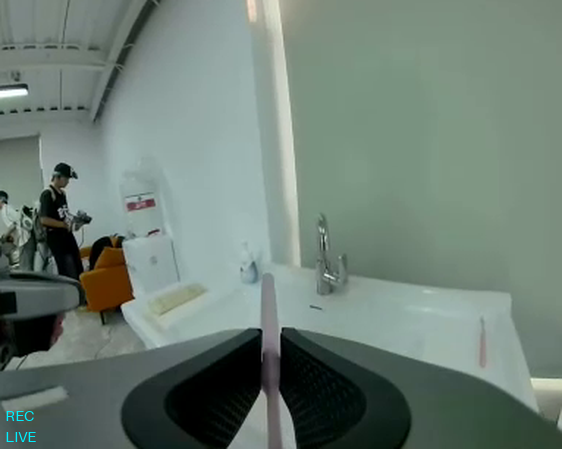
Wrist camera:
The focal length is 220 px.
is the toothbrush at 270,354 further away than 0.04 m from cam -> yes
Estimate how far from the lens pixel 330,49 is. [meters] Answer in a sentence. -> That's 0.681 m.
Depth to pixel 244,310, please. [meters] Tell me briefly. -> Roughly 0.694 m from the viewpoint.
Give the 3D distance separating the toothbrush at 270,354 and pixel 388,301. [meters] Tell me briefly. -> Close to 0.572 m.
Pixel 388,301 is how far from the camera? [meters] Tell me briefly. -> About 0.562 m.
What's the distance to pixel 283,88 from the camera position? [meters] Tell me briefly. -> Somewhere near 0.836 m.
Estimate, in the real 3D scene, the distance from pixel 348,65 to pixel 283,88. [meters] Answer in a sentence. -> They're about 0.285 m apart.
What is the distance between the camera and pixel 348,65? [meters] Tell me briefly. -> Roughly 0.661 m.
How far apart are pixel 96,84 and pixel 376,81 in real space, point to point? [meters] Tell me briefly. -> Around 3.564 m, point to point.
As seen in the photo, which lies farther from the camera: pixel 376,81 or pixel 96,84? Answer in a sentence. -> It would be pixel 96,84.
